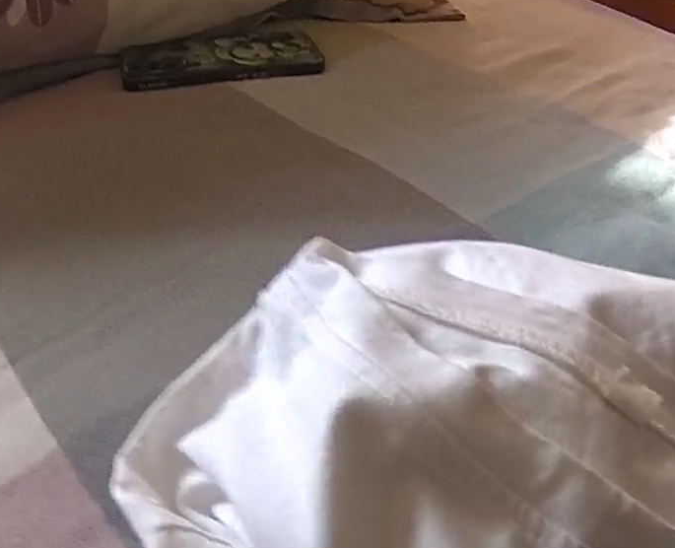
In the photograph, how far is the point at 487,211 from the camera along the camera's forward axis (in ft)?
1.330

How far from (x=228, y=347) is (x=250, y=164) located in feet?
0.738

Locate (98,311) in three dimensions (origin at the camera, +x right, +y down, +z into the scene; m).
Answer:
(-0.113, 0.016, 0.337)

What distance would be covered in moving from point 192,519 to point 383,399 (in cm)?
7.3

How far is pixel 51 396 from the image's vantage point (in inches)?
11.52

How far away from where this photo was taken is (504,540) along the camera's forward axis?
0.163 meters

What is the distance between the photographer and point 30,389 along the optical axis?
29.7 cm

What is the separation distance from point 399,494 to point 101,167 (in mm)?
346

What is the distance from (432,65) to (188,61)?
194 mm

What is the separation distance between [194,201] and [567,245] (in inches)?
8.13

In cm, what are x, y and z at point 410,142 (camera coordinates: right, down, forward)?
(4.8, -8.6, 47.1)

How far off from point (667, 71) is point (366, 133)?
1.051 ft

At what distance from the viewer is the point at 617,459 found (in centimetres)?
17.3

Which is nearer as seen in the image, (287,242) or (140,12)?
(287,242)

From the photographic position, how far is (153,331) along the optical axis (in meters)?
0.325

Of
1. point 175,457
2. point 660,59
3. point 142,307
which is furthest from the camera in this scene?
point 660,59

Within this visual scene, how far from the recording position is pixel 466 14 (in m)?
0.690

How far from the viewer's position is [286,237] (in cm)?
38.4

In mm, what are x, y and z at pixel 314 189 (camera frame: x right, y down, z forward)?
(-12, -49, 421)

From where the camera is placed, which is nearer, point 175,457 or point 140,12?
point 175,457

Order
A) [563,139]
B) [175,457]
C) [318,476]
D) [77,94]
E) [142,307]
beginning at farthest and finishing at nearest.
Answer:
[77,94]
[563,139]
[142,307]
[175,457]
[318,476]

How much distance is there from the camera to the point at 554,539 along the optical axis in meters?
0.163

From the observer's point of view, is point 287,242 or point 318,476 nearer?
point 318,476
